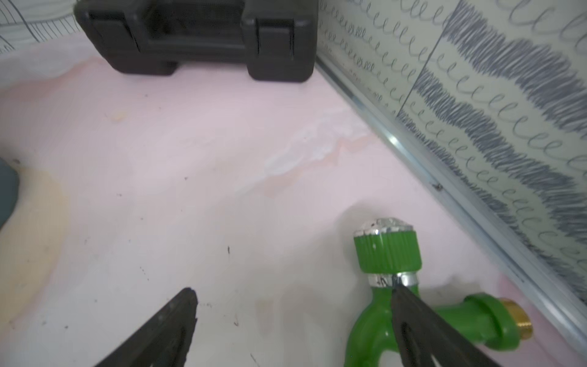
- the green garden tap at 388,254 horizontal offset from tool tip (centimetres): 5.8 right
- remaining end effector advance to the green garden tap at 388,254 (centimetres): 3.0
